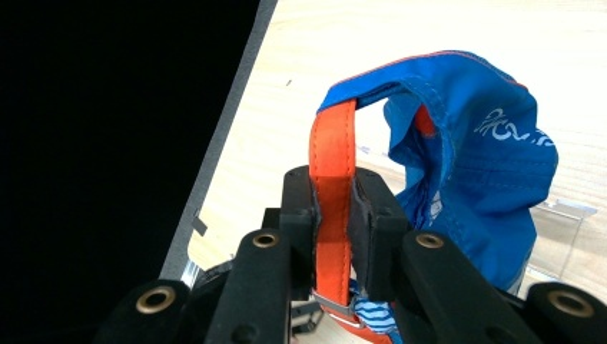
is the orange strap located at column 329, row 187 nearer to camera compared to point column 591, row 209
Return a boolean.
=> True
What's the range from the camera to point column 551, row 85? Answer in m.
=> 0.332 m.
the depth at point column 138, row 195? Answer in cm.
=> 120.6 cm.
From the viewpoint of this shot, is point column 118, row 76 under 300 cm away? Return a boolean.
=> True
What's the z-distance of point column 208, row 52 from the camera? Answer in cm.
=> 127.7 cm.
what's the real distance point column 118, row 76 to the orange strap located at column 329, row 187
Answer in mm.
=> 1168 mm.
